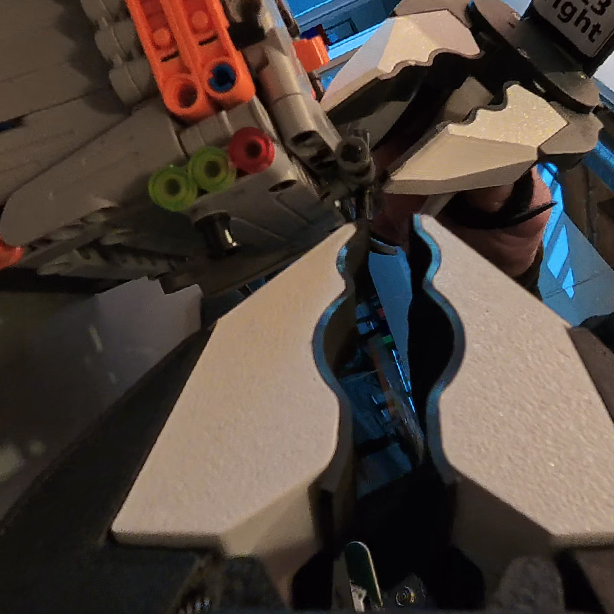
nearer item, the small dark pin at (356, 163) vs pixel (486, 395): Pixel (486, 395)
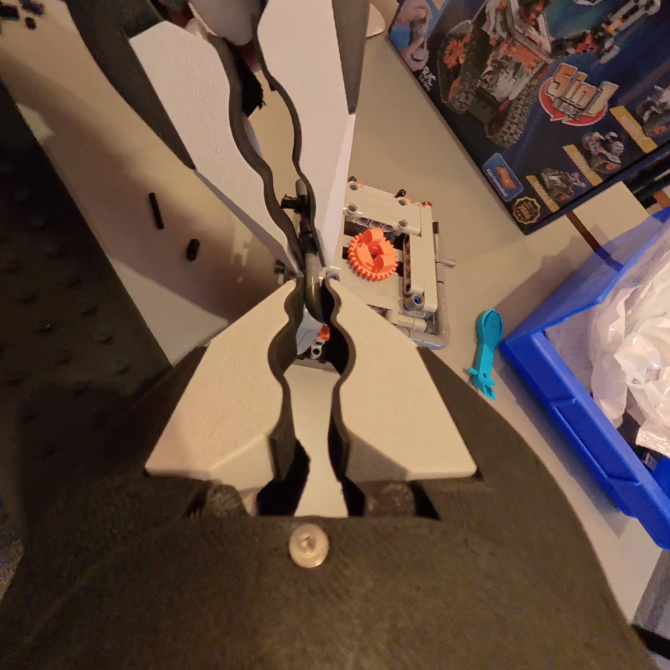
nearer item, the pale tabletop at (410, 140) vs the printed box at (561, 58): The printed box
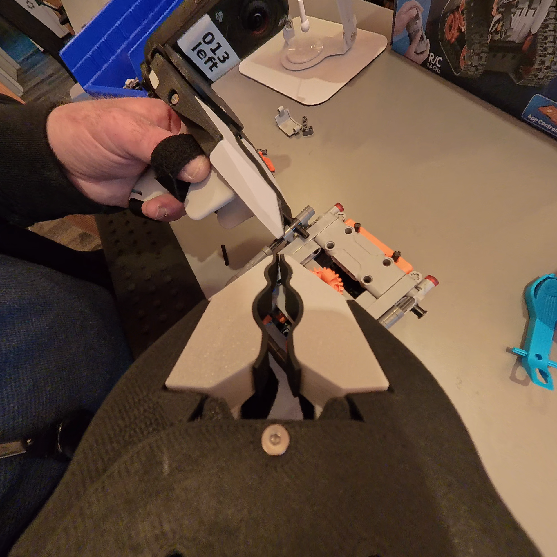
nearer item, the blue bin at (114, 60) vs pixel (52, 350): Pixel (52, 350)
